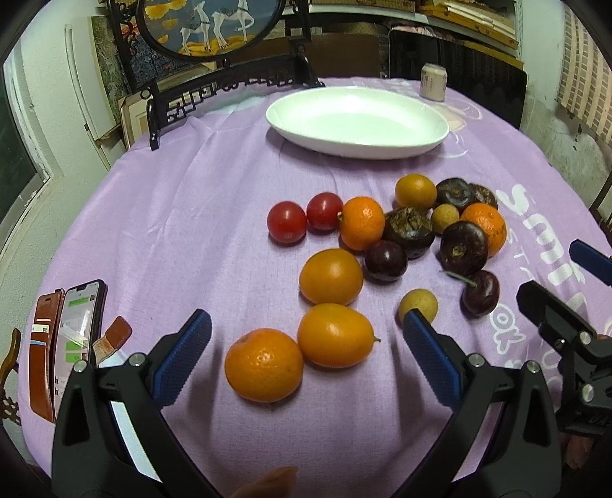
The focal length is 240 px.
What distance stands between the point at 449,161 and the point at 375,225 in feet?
0.636

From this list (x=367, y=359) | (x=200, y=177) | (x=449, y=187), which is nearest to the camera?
(x=367, y=359)

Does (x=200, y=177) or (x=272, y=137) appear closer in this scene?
(x=200, y=177)

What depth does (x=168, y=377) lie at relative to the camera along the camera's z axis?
6.3cm

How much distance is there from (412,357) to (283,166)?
219 mm

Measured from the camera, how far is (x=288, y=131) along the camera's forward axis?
0.753ft

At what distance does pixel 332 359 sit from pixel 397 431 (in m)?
0.060

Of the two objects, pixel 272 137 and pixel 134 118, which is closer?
pixel 272 137

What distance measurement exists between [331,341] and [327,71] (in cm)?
121.0

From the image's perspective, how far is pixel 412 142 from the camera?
26.5cm

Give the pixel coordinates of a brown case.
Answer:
(43, 370)

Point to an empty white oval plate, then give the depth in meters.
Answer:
(358,123), 0.314 meters

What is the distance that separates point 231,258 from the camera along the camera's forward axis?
17.5 cm

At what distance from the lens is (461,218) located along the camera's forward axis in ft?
0.517

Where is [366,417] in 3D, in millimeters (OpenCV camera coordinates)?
(32, 94, 98)

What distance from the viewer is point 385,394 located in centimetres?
10.5

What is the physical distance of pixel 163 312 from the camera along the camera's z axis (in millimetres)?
146

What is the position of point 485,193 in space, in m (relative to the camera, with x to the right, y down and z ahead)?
(0.173, -0.048, 0.176)

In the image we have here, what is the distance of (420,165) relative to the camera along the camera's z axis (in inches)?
9.45
